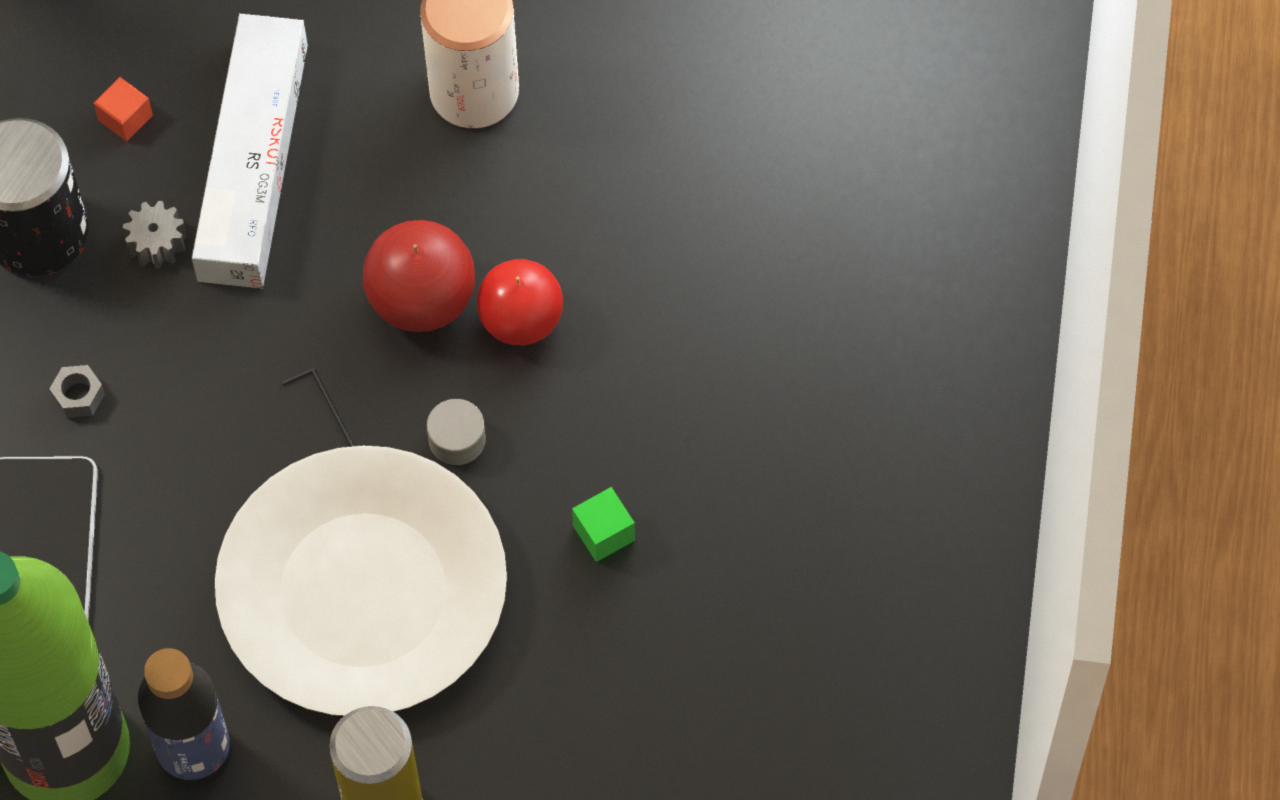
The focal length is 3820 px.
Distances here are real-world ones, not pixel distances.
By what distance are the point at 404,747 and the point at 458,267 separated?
1.283 ft

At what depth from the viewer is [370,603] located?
2.647 metres

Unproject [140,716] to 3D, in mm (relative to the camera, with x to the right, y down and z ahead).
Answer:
(-342, 217, 2617)

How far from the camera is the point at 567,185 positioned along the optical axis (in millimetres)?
2788

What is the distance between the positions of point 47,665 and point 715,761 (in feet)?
1.582

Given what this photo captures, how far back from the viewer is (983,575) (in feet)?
8.715

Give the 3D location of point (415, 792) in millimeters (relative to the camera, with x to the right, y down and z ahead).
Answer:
(-149, 260, 2529)

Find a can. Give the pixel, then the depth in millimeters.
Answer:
(471,59), 2713 millimeters

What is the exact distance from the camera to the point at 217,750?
2.561m

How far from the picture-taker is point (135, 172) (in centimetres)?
279.6

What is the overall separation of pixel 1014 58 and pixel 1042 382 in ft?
0.872

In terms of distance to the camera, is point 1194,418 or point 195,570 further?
point 1194,418

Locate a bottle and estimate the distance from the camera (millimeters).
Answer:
(184, 719), 2490 millimeters

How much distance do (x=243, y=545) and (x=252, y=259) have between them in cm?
21.4

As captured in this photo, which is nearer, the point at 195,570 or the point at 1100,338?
the point at 1100,338

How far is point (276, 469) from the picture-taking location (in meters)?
2.694

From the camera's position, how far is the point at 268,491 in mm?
2663

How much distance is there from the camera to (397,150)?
2.802 meters

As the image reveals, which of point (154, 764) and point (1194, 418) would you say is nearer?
point (154, 764)
